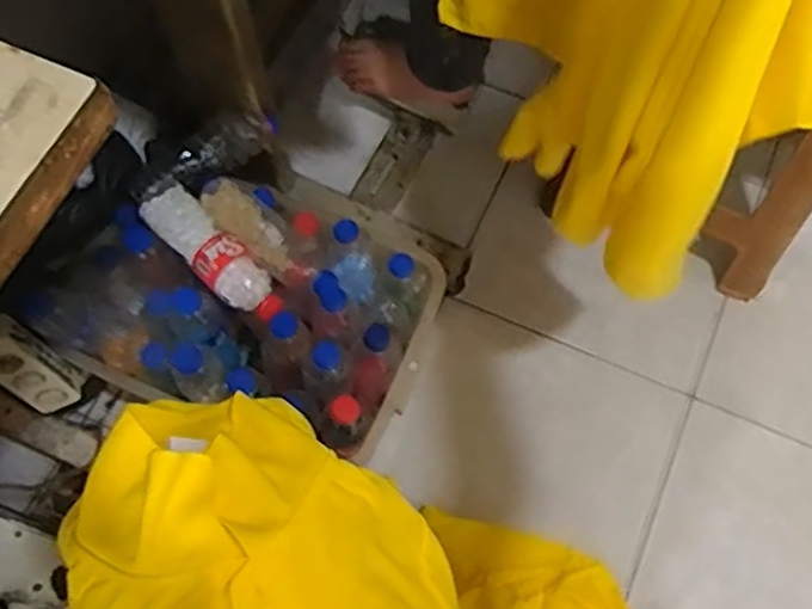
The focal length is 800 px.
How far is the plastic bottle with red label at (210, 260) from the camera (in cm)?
95.5
